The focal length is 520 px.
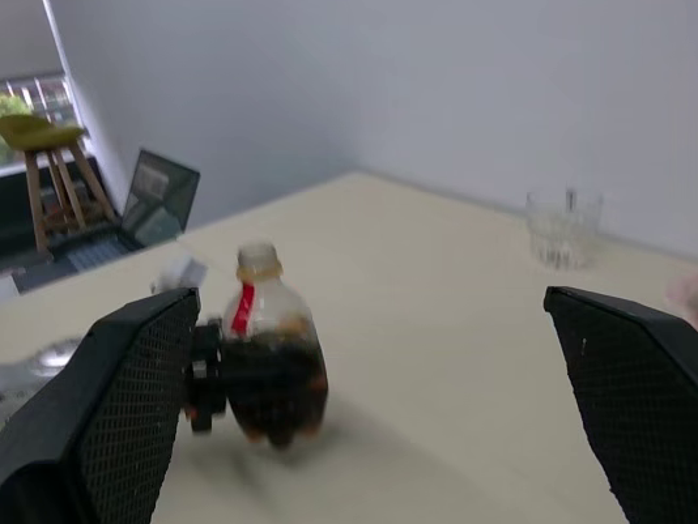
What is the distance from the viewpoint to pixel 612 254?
64.0cm

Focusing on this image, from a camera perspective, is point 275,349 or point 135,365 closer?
point 135,365

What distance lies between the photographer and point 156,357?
0.079 meters

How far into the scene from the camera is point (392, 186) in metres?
0.932

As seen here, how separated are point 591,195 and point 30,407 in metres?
0.667

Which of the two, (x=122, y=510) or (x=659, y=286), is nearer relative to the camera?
(x=122, y=510)

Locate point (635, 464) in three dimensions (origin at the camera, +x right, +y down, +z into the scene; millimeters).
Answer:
(42, 30, 78)

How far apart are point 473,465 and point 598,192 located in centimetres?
39.8

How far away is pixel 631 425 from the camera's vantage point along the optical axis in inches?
3.08

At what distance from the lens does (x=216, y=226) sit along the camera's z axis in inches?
33.32

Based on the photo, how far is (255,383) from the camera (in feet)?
1.074

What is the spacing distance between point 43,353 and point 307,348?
0.588 ft

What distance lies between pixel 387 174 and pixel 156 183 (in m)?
0.524

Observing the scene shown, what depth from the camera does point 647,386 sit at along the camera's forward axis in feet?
0.245

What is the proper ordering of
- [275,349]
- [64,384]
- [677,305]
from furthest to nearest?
[677,305] > [275,349] > [64,384]

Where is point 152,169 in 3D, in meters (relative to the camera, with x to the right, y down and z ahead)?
(-0.449, -0.211, 1.144)

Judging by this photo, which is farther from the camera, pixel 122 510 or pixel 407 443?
pixel 407 443

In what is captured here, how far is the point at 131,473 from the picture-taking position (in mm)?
68

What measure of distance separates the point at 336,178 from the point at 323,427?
0.736 meters

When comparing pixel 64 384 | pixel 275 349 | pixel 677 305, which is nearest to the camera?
pixel 64 384

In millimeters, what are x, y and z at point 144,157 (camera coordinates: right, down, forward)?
(-485, -248, 1188)

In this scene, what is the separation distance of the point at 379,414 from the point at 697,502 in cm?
37.5

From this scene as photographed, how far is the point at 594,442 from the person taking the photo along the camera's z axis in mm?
89
